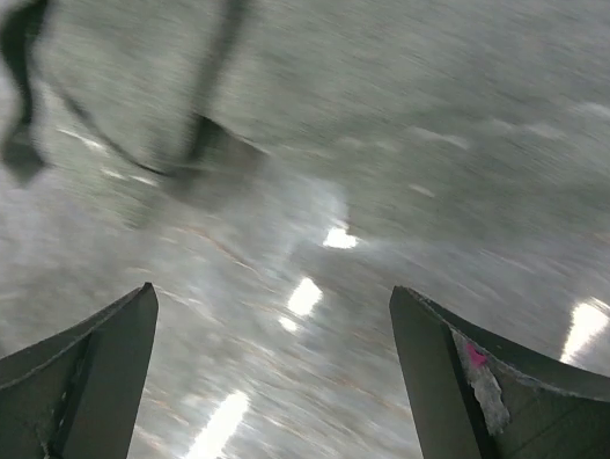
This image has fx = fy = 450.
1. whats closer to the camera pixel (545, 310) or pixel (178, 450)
pixel (545, 310)
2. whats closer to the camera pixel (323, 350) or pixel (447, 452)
pixel (447, 452)
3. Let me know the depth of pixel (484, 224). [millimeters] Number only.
161
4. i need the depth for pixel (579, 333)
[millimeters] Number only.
152
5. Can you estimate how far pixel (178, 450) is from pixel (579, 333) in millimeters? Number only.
191
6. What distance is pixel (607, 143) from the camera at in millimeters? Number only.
144
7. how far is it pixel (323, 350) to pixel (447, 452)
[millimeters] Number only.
90
